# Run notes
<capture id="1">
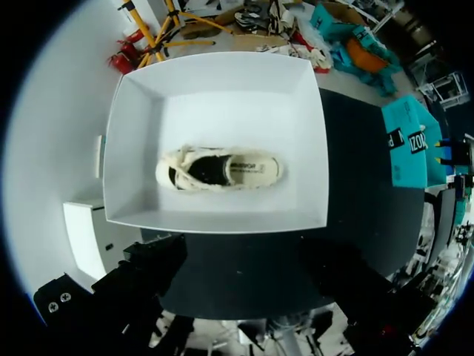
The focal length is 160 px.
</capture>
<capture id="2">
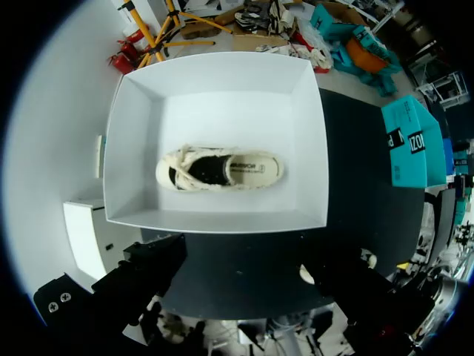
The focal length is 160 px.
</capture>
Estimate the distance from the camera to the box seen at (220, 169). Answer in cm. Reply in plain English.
About 27.0 centimetres.
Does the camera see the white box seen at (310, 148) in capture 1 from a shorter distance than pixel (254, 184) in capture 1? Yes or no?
yes
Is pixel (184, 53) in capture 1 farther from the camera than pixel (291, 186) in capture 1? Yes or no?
yes
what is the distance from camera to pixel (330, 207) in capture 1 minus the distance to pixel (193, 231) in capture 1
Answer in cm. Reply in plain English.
14.5 centimetres.
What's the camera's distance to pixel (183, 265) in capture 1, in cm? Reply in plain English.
Around 34.4 centimetres.
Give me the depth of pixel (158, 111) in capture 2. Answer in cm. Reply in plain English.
Its depth is about 33.9 centimetres.
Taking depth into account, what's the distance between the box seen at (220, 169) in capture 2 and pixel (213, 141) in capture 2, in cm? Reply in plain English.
I'd say 10.5 centimetres.
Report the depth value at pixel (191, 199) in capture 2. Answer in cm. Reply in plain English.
Roughly 34.3 centimetres from the viewpoint.
